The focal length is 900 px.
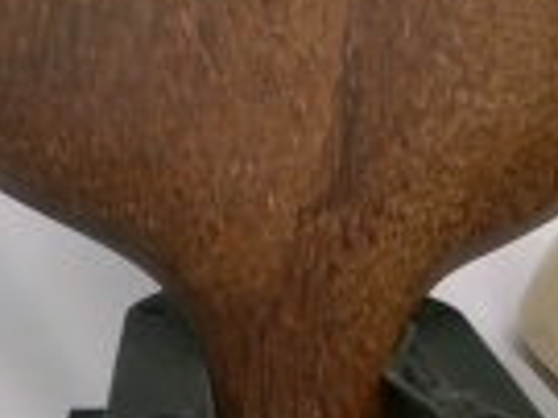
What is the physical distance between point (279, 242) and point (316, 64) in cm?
1.7

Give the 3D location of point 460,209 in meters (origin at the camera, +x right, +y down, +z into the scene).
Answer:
(0.017, 0.000, 0.085)

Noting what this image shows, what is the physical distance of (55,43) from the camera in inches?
3.29

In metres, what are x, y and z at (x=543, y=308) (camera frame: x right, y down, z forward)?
(0.072, 0.028, 0.251)

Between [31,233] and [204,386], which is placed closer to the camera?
[204,386]

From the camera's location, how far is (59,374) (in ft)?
0.722

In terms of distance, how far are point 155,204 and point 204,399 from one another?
19 millimetres

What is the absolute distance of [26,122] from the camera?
0.083 m

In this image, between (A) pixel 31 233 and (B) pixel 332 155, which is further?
(A) pixel 31 233

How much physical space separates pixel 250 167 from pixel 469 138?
0.020 metres

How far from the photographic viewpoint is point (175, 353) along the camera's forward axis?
0.278 feet

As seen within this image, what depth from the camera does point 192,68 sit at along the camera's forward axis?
85 mm

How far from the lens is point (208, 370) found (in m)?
0.083

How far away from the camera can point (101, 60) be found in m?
0.084

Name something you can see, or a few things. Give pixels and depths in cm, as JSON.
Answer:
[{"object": "brush", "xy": [266, 55], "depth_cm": 8.5}]

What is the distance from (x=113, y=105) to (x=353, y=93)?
0.022m

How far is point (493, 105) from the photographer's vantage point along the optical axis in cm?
8.6
